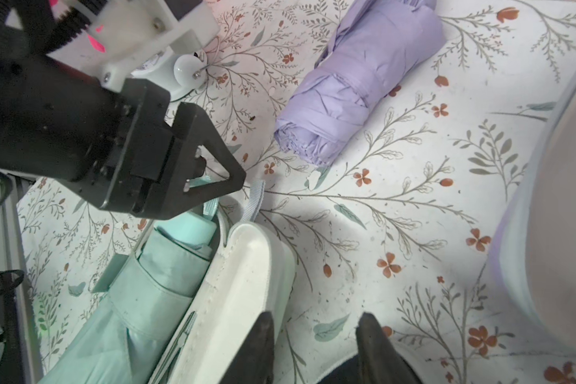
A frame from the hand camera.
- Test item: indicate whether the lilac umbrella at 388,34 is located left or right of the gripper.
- Right.
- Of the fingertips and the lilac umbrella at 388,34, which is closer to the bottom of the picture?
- The fingertips.
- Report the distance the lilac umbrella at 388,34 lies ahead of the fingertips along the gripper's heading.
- ~0.156 m.
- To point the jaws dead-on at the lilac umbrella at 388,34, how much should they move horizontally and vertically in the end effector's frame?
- Right 0.052 m, up 0.089 m.
